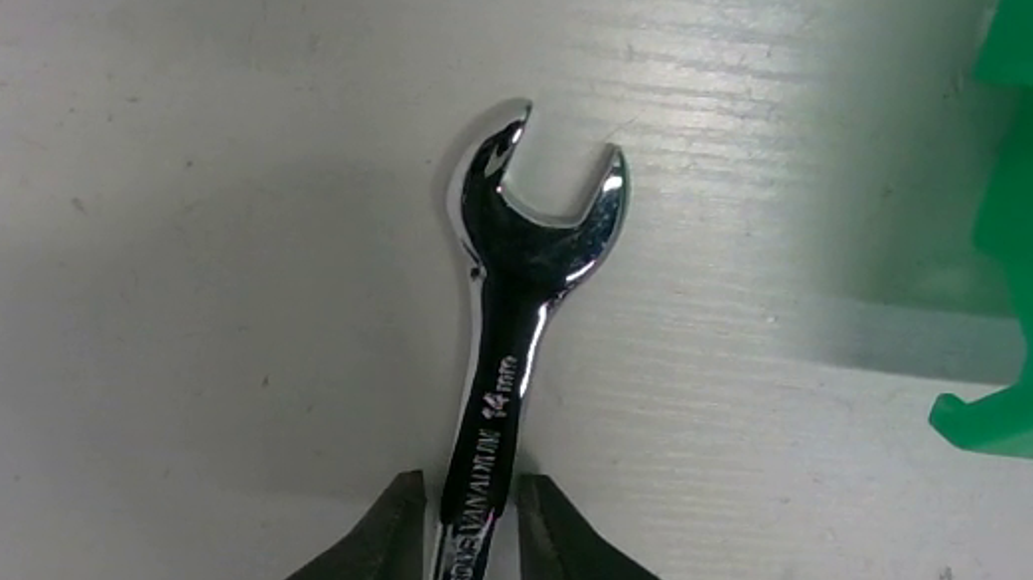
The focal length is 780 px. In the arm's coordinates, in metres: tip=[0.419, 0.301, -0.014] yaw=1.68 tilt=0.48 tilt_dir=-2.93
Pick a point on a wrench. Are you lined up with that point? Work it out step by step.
Wrench: at (531, 261)
Where the gripper would land: (469, 489)
Gap right in the image ≈ 0.011 m
Gap up in the image ≈ 0.045 m
Image right, in the arm's axes = (cos(yaw), sin(yaw)) = (cos(1.68), sin(1.68)) = (-0.109, 0.994)
Image up, in the arm's axes = (-sin(yaw), cos(yaw)) = (-0.994, -0.109)
Move = gap right · image right + gap up · image up = 0.011 · (-0.109, 0.994) + 0.045 · (-0.994, -0.109) = (-0.046, 0.006) m
Goal = tip + move = (0.419, 0.301) + (-0.046, 0.006) = (0.373, 0.307) m
Length of the move = √((-0.046)² + 0.006²) = 0.046 m
Lined up (within 0.02 m)? 0.046 ≥ 0.02, so no
